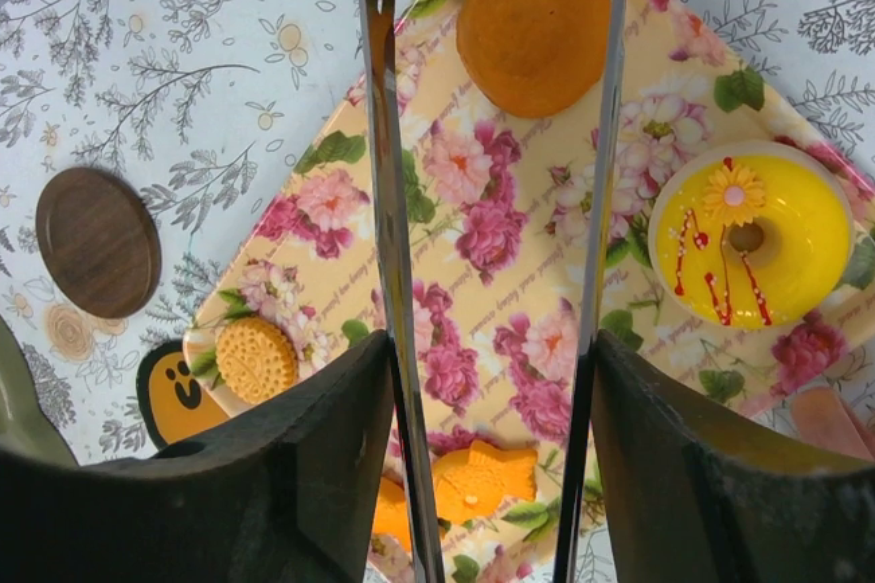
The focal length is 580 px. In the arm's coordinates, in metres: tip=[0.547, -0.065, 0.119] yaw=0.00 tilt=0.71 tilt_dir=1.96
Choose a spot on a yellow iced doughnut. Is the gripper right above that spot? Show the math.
Yellow iced doughnut: pixel (752, 234)
Spot straight below the gripper: (570, 256)
Offset right in the picture ≈ 0.068 m
Offset up in the picture ≈ 0.017 m
Picture right, in the arm's axes = (cos(yaw), sin(yaw)) = (cos(0.00), sin(0.00)) = (1.000, 0.000)
Picture up, in the arm's axes = (-sin(yaw), cos(yaw)) = (0.000, 1.000)
Move = offset right × picture right + offset up × picture up = 0.068 × (1.000, 0.000) + 0.017 × (0.000, 1.000) = (0.068, 0.017) m
Target = tip + move = (0.547, -0.065) + (0.068, 0.017) = (0.615, -0.048) m
Length of the move = √(0.068² + 0.017²) = 0.070 m
Lined up (within 0.02 m)? 0.070 ≥ 0.02, so no
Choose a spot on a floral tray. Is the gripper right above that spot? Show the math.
Floral tray: pixel (496, 234)
Spot straight below the gripper: (570, 256)
Offset right in the picture ≈ -0.033 m
Offset up in the picture ≈ 0.008 m
Picture right, in the arm's axes = (cos(yaw), sin(yaw)) = (cos(0.00), sin(0.00)) = (1.000, 0.000)
Picture up, in the arm's axes = (-sin(yaw), cos(yaw)) = (0.000, 1.000)
Move = offset right × picture right + offset up × picture up = -0.033 × (1.000, 0.000) + 0.008 × (0.000, 1.000) = (-0.033, 0.008) m
Target = tip + move = (0.547, -0.065) + (-0.033, 0.008) = (0.514, -0.057) m
Length of the move = √((-0.033)² + 0.008²) = 0.034 m
Lined up (within 0.02 m)? 0.034 ≥ 0.02, so no
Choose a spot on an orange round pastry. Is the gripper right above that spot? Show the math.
Orange round pastry: pixel (532, 26)
Spot straight below the gripper: (570, 256)
Offset right in the picture ≈ -0.009 m
Offset up in the picture ≈ 0.088 m
Picture right, in the arm's axes = (cos(yaw), sin(yaw)) = (cos(0.00), sin(0.00)) = (1.000, 0.000)
Picture up, in the arm's axes = (-sin(yaw), cos(yaw)) = (0.000, 1.000)
Move = offset right × picture right + offset up × picture up = -0.009 × (1.000, 0.000) + 0.088 × (0.000, 1.000) = (-0.009, 0.088) m
Target = tip + move = (0.547, -0.065) + (-0.009, 0.088) = (0.538, 0.023) m
Length of the move = √((-0.009)² + 0.088²) = 0.088 m
Lined up (within 0.02 m)? 0.088 ≥ 0.02, so no
